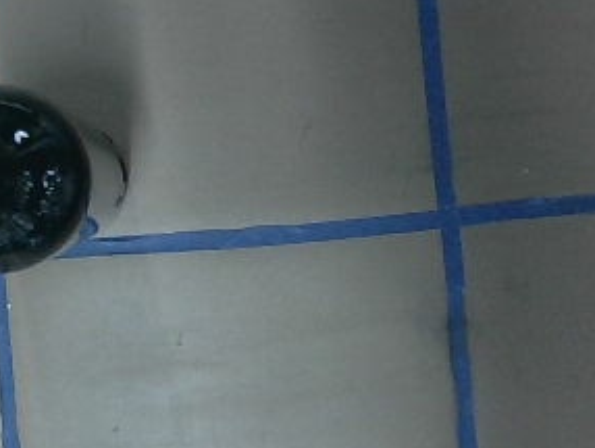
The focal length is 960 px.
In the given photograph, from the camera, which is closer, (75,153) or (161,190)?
(75,153)

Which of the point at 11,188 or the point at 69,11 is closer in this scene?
the point at 11,188

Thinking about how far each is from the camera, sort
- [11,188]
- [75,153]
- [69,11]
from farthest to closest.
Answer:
[69,11]
[75,153]
[11,188]

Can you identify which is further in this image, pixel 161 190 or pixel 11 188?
pixel 161 190

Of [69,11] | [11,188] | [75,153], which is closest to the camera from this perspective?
[11,188]

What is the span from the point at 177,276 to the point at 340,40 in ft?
0.49

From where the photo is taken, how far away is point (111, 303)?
50.7 cm

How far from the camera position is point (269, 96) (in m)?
0.51

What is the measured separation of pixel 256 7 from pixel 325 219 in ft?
0.39

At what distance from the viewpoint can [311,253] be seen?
0.51m

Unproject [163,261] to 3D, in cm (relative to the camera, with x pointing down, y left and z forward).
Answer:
(2.0, 7.1, 50.8)

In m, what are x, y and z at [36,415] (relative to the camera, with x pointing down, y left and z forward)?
(0.103, 0.140, 0.508)

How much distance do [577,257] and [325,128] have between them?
147mm

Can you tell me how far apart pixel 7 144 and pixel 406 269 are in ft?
0.82

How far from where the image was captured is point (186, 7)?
19.78 inches

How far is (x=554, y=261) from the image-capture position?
52.1 centimetres

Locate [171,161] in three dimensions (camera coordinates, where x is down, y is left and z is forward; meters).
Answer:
(-0.033, 0.067, 0.506)

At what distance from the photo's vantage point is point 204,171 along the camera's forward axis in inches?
19.97

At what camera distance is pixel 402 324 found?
0.52m

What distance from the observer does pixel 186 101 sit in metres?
0.51

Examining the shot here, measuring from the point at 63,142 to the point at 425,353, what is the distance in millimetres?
249

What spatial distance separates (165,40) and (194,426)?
20.5 cm

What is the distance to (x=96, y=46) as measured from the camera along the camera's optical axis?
501 millimetres
